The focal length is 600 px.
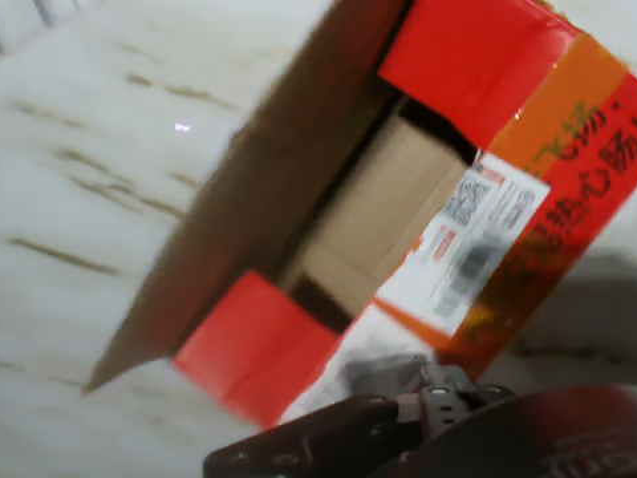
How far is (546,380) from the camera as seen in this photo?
0.395 m

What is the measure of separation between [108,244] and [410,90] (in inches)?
10.52

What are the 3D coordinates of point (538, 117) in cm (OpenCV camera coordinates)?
(8.3, -4.6, 22.5)

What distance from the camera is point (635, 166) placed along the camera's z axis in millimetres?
229

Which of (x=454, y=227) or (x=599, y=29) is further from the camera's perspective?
(x=599, y=29)

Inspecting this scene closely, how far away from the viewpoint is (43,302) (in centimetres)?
46.0

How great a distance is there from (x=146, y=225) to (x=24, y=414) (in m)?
0.188

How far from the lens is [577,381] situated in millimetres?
391

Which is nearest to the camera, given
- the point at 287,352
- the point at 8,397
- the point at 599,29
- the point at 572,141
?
the point at 572,141

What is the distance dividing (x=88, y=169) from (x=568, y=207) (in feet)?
1.089

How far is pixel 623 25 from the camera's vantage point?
0.357m

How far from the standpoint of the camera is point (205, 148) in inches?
16.40

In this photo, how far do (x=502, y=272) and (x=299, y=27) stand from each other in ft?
0.752

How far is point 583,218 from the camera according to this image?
0.776 feet

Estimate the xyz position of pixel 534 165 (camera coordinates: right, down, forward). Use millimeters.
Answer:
(84, -29, 230)

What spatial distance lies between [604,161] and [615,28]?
176 mm

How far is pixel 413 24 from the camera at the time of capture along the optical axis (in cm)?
25.9

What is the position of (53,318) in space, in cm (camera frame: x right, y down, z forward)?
(-19.8, 5.9, 46.0)

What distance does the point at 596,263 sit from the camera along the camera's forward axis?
14.90 inches

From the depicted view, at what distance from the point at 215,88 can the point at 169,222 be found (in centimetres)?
9.9

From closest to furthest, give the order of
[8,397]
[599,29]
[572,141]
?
1. [572,141]
2. [599,29]
3. [8,397]

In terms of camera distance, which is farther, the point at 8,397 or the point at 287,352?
the point at 8,397

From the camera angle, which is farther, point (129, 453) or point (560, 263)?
point (129, 453)
